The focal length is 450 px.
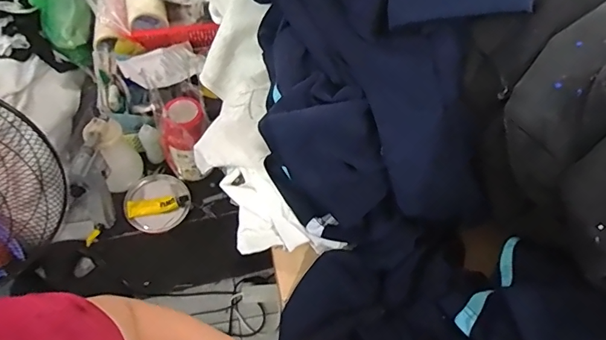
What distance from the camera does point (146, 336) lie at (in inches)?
15.23

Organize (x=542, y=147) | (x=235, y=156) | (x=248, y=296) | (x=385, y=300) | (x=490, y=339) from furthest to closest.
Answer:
(x=248, y=296), (x=235, y=156), (x=385, y=300), (x=490, y=339), (x=542, y=147)

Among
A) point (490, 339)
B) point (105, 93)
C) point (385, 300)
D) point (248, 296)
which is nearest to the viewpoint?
point (490, 339)

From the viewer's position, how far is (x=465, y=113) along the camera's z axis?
1.711ft

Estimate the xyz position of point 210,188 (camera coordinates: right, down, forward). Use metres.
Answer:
(-0.212, 0.044, 1.035)

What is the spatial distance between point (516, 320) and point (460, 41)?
12.12 inches

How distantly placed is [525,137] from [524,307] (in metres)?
0.181

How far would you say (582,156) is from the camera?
0.393 metres

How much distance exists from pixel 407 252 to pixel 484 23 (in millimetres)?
285

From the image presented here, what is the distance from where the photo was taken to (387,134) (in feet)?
1.785

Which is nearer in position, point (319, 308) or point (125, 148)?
point (319, 308)

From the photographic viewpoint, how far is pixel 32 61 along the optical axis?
1282mm

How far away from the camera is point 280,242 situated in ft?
2.011

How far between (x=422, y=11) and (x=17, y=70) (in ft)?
3.989

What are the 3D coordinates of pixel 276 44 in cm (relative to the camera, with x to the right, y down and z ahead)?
(-3.7, -17.8, 63.7)

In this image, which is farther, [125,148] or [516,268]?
[125,148]

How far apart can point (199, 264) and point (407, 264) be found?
3.080 ft

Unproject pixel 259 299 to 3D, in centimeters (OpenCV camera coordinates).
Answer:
(-13.1, 39.0, 134.6)

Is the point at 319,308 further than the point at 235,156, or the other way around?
the point at 235,156

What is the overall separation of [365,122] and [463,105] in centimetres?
11.4

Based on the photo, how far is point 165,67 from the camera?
1.052 metres

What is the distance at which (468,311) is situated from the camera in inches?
19.78

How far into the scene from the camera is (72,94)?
4.348 ft
